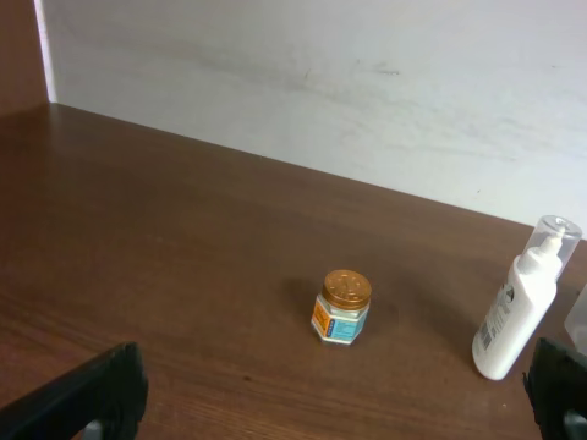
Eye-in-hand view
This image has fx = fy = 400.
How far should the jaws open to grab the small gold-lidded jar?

4.0 cm wide.

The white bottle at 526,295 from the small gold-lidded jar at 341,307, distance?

roughly 13.4 cm

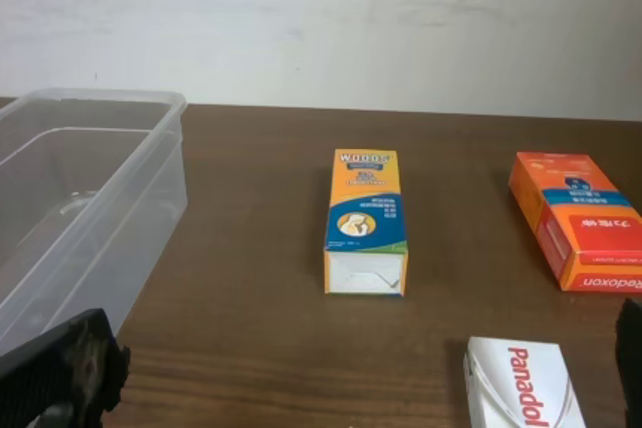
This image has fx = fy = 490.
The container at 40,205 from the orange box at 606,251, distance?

roughly 44.1 cm

